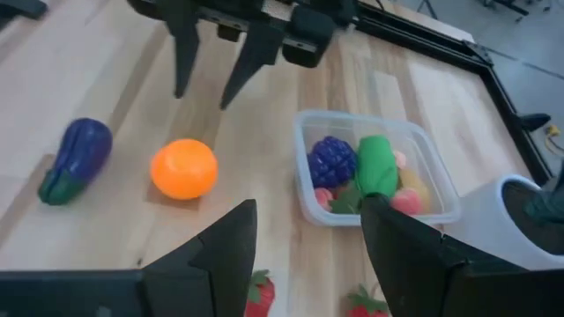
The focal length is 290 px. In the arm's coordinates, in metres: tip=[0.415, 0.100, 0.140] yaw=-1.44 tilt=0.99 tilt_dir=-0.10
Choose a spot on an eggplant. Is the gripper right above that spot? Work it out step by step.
Eggplant: pixel (85, 149)
Where the gripper would land: (233, 283)
Gap right in the picture ≈ -0.131 m
Gap up in the picture ≈ 0.085 m
Picture right, in the arm's axes = (cos(yaw), sin(yaw)) = (cos(-1.44), sin(-1.44)) = (0.130, -0.991)
Picture up, in the arm's axes = (-sin(yaw), cos(yaw)) = (0.991, 0.130)
Move = gap right × picture right + gap up × picture up = -0.131 × (0.130, -0.991) + 0.085 × (0.991, 0.130) = (0.067, 0.141) m
Goal = tip + move = (0.415, 0.100) + (0.067, 0.141) = (0.482, 0.241) m
Length of the move = √(0.067² + 0.141²) = 0.156 m
Lined up (within 0.02 m)? 0.156 ≥ 0.02, so no
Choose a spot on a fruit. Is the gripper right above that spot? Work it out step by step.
Fruit: pixel (331, 158)
Where the gripper would land: (233, 283)
Gap right in the picture ≈ 0.077 m
Gap up in the picture ≈ 0.112 m
Picture right, in the arm's axes = (cos(yaw), sin(yaw)) = (cos(-1.44), sin(-1.44)) = (0.130, -0.991)
Picture up, in the arm's axes = (-sin(yaw), cos(yaw)) = (0.991, 0.130)
Move = gap right × picture right + gap up × picture up = 0.077 × (0.130, -0.991) + 0.112 × (0.991, 0.130) = (0.121, -0.062) m
Goal = tip + move = (0.415, 0.100) + (0.121, -0.062) = (0.536, 0.038) m
Length of the move = √(0.121² + (-0.062)²) = 0.136 m
Lined up (within 0.02 m)? 0.136 ≥ 0.02, so no
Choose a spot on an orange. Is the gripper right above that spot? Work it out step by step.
Orange: pixel (185, 161)
Where the gripper would land: (233, 283)
Gap right in the picture ≈ -0.054 m
Gap up in the picture ≈ 0.080 m
Picture right, in the arm's axes = (cos(yaw), sin(yaw)) = (cos(-1.44), sin(-1.44)) = (0.130, -0.991)
Picture up, in the arm's axes = (-sin(yaw), cos(yaw)) = (0.991, 0.130)
Move = gap right × picture right + gap up × picture up = -0.054 × (0.130, -0.991) + 0.080 × (0.991, 0.130) = (0.072, 0.064) m
Goal = tip + move = (0.415, 0.100) + (0.072, 0.064) = (0.487, 0.164) m
Length of the move = √(0.072² + 0.064²) = 0.096 m
Lined up (within 0.02 m)? 0.096 ≥ 0.02, so no
